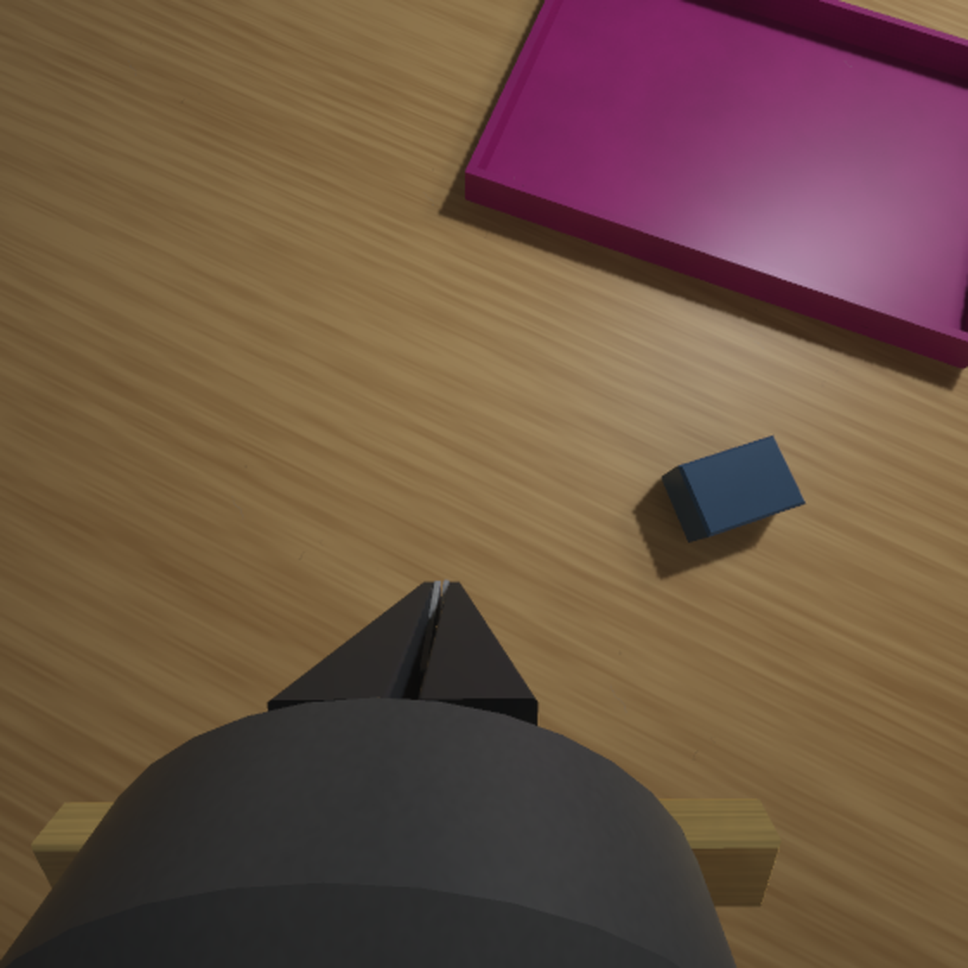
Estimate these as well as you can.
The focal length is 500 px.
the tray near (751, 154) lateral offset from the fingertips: 15 cm to the right
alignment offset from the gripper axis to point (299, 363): 7 cm to the left / 3 cm up
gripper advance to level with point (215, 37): 25 cm
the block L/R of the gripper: right
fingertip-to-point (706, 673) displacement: 10 cm to the right / 8 cm down / 7 cm forward
